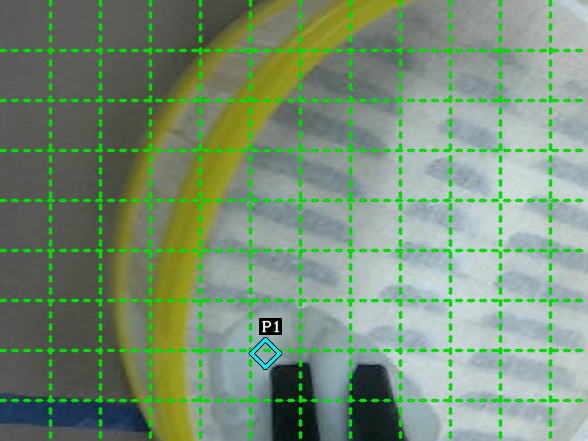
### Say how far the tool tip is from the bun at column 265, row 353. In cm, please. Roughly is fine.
2 cm.

